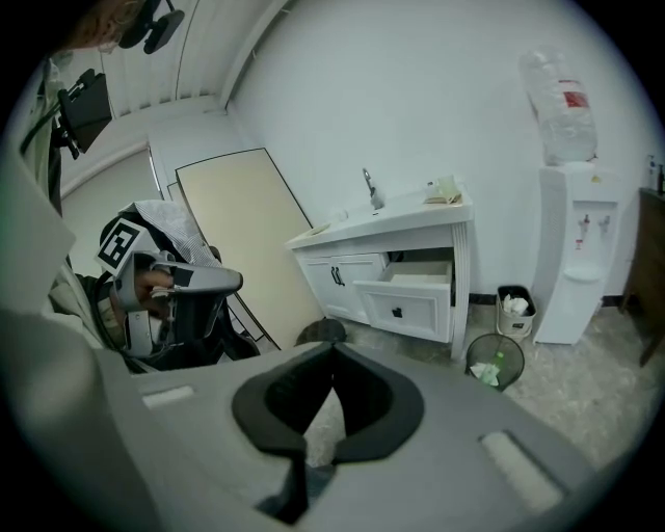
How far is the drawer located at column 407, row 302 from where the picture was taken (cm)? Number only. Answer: 41.4
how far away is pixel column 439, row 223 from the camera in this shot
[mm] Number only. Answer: 402
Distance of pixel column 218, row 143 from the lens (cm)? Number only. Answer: 137.4
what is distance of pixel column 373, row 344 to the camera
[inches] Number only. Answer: 38.6
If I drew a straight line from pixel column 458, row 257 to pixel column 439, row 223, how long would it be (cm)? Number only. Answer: 14.8
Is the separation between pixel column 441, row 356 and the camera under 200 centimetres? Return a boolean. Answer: true
